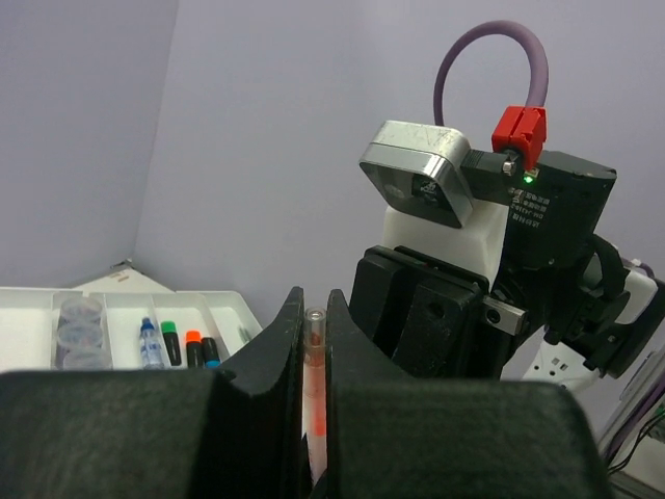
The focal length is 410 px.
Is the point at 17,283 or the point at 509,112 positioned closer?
the point at 509,112

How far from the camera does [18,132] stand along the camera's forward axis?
0.597 m

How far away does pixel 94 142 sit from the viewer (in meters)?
0.724

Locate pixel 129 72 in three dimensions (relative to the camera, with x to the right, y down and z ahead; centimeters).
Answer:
(-38.3, -33.0, 73.3)

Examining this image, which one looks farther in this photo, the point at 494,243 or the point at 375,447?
the point at 494,243

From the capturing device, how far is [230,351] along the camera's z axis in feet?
2.500

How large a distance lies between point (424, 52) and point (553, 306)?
1.767 feet

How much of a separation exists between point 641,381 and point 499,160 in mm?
705

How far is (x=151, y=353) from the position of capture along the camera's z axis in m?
0.653

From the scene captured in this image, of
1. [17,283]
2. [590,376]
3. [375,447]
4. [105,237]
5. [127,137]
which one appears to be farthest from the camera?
[105,237]

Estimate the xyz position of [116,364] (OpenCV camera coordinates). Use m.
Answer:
(-0.352, 0.177, 0.637)

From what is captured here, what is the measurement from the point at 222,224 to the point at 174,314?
0.687 ft

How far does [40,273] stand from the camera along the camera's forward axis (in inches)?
28.95

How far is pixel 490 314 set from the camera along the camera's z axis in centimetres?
16.5

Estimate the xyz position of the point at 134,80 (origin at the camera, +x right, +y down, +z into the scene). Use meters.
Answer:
(-0.382, -0.322, 0.750)

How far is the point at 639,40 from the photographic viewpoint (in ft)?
1.857

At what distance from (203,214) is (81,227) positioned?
230 mm

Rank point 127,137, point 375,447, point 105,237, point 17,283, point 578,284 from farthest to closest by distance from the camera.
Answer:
1. point 105,237
2. point 127,137
3. point 17,283
4. point 578,284
5. point 375,447

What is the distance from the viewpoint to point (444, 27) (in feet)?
2.107

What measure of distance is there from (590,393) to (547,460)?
813mm

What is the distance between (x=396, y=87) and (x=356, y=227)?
25.4 centimetres

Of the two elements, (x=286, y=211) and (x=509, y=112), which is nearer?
(x=509, y=112)

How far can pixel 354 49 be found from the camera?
2.276ft
